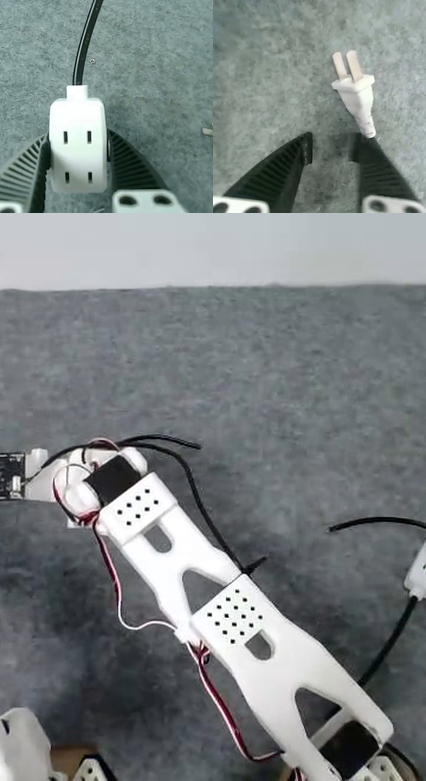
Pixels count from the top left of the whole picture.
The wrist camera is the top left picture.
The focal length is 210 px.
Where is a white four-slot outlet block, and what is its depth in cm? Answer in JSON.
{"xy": [77, 120], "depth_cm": 10.8}
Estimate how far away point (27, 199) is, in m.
0.075
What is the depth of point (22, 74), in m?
0.202
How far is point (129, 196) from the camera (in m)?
0.075
